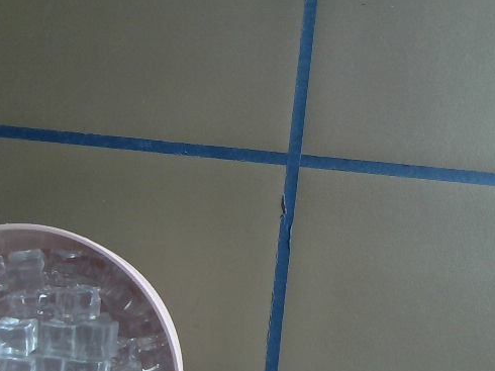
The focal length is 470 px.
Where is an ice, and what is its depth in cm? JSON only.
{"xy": [13, 337], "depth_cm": 31.5}
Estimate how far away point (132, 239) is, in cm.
37.9
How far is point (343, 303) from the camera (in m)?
0.371
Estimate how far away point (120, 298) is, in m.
0.325
